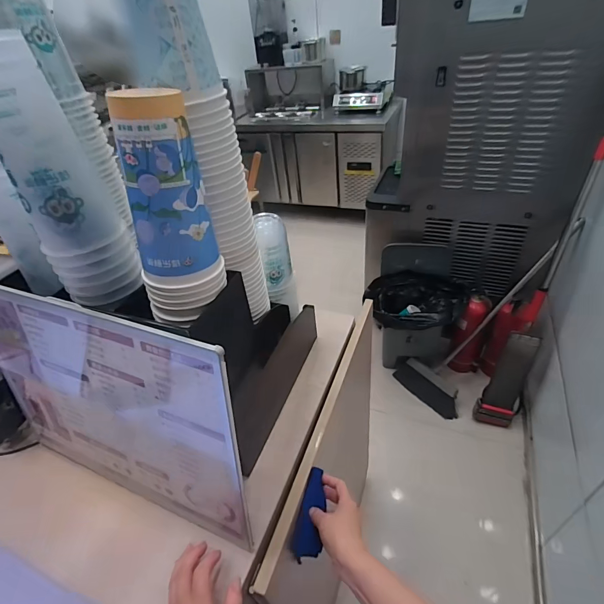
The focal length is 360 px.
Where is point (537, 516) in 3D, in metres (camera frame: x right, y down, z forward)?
(0.741, 0.677, 1.133)

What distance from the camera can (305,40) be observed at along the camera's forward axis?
227.4 cm

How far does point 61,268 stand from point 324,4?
2.543m

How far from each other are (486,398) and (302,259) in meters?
1.681

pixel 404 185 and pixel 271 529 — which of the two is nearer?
pixel 271 529

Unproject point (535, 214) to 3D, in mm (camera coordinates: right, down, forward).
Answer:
(784, -293, 1210)

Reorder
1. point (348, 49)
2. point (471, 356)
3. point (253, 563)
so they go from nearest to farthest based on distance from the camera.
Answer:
point (253, 563) → point (471, 356) → point (348, 49)

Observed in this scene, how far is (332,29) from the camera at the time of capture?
7.391ft

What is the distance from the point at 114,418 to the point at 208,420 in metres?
0.171

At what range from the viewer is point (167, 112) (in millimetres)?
308

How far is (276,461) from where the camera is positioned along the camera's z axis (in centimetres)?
56.0

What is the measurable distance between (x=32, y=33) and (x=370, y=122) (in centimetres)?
210.9

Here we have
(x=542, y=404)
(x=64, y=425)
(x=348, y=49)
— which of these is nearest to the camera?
(x=64, y=425)

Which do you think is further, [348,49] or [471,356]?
[348,49]

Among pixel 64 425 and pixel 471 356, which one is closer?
pixel 64 425

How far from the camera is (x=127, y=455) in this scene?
1.578 feet

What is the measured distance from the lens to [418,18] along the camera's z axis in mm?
1038

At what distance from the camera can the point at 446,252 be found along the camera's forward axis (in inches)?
57.43

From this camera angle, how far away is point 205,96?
34.8 centimetres

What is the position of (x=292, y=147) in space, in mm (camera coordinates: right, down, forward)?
(-64, -1004, 2332)

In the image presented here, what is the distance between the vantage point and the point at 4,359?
508 millimetres

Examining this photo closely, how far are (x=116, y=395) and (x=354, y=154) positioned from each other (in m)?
2.119

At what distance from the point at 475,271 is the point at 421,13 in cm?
86.4
